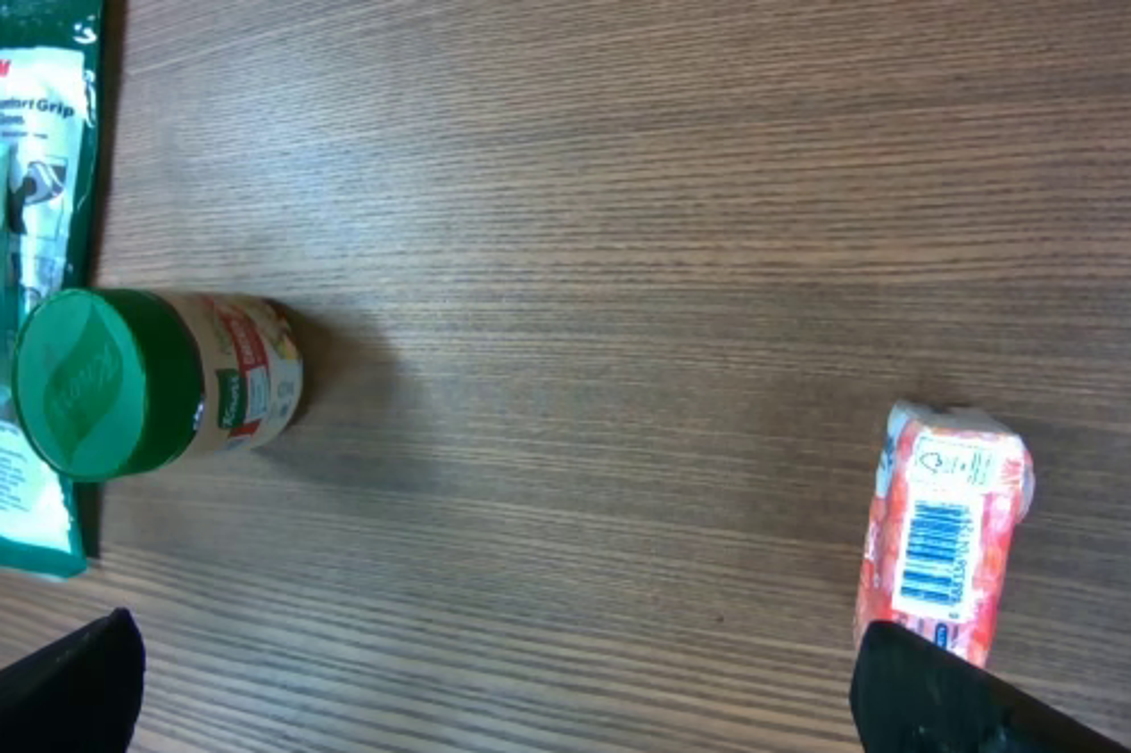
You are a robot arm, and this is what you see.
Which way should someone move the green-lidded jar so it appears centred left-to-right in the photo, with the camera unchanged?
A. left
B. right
B. right

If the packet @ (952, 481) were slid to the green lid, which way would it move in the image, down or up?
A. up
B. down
A. up

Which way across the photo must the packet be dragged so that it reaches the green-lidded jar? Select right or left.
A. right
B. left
B. left

